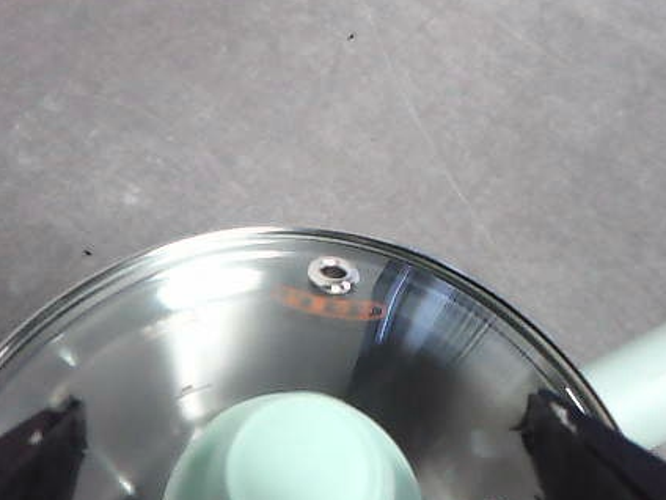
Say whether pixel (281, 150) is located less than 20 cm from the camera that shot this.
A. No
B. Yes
A.
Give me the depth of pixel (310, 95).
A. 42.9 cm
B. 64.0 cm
A.
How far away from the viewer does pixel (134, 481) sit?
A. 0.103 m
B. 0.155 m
B.
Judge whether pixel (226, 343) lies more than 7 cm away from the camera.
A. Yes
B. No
A.
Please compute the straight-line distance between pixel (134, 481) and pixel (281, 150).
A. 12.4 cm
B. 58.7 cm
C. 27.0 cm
C.
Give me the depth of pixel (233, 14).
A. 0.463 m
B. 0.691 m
A.
